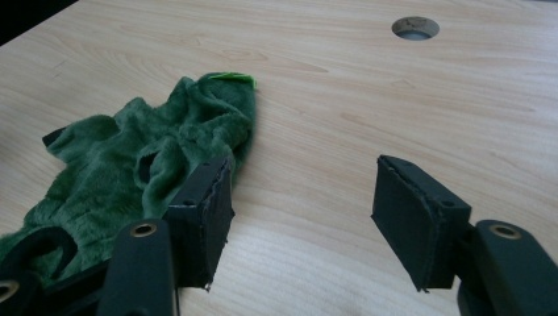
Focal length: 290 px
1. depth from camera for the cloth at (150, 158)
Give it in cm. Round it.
~21 centimetres
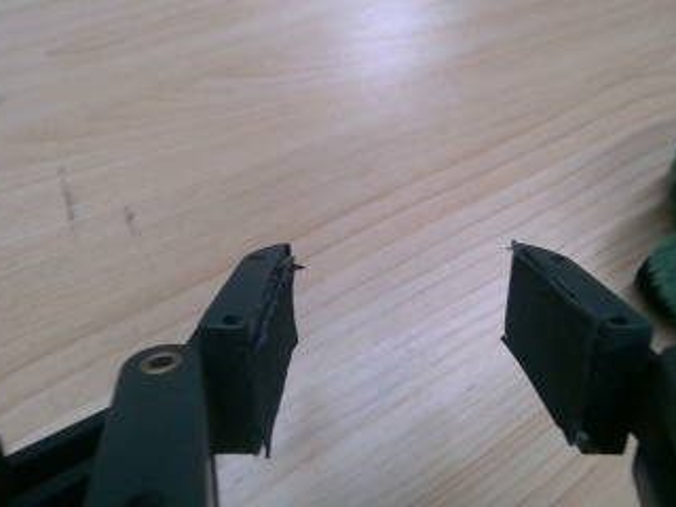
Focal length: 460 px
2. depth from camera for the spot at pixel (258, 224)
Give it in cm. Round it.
~18 centimetres
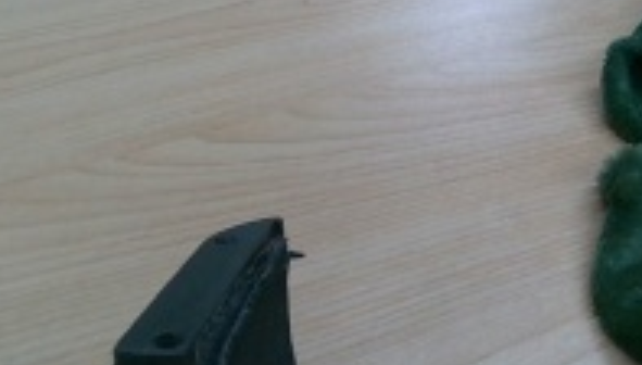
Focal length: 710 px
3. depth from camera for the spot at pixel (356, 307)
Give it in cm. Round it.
~19 centimetres
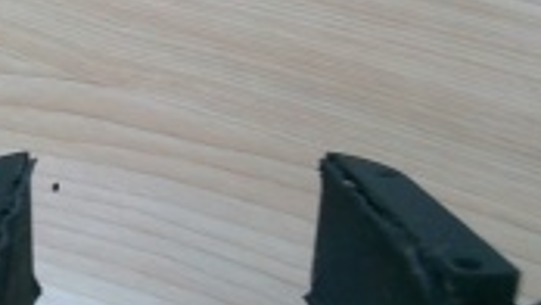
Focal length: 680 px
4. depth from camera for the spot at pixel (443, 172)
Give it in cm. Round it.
~19 centimetres
